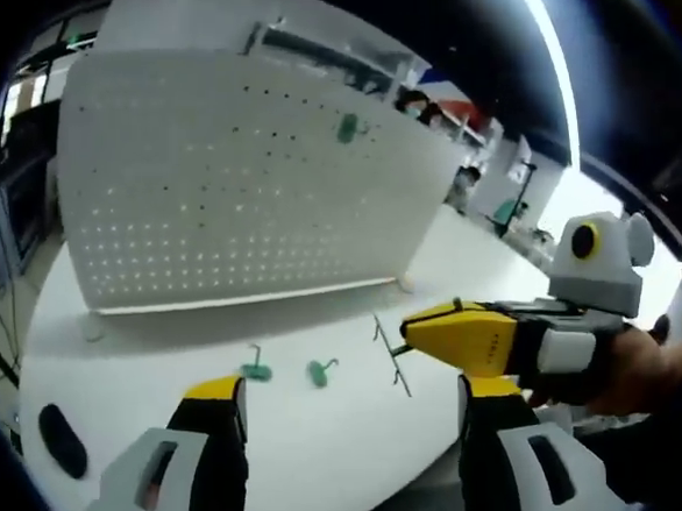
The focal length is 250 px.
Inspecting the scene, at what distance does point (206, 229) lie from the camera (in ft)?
0.986

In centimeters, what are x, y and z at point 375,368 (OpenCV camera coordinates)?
(5.6, 18.8, 38.0)

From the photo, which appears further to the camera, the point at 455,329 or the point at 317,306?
the point at 317,306

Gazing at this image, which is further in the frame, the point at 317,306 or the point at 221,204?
the point at 317,306

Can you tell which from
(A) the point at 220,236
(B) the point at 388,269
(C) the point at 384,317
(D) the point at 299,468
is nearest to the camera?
(D) the point at 299,468

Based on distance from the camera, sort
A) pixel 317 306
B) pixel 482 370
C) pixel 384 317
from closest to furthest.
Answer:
pixel 482 370
pixel 317 306
pixel 384 317

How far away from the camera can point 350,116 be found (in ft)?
1.019

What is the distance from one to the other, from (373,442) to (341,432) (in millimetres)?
46

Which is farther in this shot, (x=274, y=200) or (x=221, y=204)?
(x=274, y=200)

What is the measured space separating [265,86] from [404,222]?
1.274ft

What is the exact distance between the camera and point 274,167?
303 millimetres

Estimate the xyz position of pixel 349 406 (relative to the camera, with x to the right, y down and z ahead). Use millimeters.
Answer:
(11, 214, 305)

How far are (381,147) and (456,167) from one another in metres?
0.247

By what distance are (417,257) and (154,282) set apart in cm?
75.6

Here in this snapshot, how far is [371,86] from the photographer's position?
259.0cm

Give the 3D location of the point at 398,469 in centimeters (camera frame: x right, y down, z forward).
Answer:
(7.3, 28.3, 22.9)

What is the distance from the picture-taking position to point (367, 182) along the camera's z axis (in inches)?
15.72

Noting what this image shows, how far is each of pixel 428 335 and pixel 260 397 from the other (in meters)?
0.277

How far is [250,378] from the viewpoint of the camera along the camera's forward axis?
29.5 centimetres

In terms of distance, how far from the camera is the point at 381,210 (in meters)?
0.458

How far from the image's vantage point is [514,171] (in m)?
1.715

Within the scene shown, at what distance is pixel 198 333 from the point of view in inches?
12.67

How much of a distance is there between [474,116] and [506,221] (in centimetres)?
317.7
